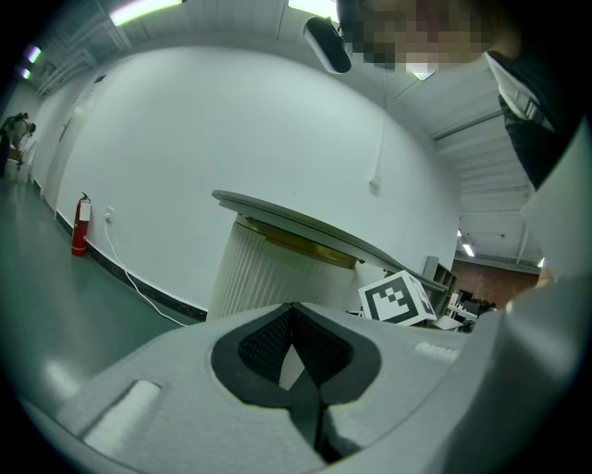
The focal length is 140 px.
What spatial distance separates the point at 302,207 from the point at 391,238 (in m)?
0.761

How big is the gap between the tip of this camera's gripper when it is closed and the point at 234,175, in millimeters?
800

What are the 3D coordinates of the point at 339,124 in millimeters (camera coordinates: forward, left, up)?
(838, -321, 810)

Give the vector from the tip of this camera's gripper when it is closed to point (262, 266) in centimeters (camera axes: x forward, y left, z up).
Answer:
(15.7, 7.3, -0.8)

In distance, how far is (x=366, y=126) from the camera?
0.891 m

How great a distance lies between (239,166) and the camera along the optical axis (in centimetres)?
71.7

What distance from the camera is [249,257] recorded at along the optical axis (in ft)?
0.910

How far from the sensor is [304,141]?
0.792 metres

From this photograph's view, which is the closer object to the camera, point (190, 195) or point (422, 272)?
point (190, 195)

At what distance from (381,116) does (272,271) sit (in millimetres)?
1584

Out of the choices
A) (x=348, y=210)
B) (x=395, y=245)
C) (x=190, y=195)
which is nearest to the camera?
(x=190, y=195)

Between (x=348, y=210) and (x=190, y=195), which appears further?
(x=348, y=210)

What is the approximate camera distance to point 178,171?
2.075 ft

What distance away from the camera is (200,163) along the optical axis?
2.177 feet

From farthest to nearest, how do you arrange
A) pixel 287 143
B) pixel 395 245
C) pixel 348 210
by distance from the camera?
pixel 395 245, pixel 348 210, pixel 287 143

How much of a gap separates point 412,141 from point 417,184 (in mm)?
490

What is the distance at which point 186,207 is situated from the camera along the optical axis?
66.2 cm

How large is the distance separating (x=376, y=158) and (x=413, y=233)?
2.447 feet

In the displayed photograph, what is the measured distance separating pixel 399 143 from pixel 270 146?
1.174 meters

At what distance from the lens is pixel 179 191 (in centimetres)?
64.5

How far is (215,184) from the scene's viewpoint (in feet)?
2.278

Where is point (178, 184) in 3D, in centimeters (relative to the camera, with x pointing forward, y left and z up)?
(63.9, 67.3, 29.1)

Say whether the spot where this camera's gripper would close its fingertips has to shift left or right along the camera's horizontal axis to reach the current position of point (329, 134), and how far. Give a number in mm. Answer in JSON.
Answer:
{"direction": "right", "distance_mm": 231}

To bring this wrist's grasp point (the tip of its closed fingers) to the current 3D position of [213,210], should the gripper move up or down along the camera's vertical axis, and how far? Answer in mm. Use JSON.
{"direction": "up", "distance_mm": 189}

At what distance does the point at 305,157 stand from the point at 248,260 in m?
0.762

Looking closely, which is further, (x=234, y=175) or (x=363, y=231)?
(x=363, y=231)

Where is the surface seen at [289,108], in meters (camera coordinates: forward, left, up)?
(0.758, 0.034, 0.863)
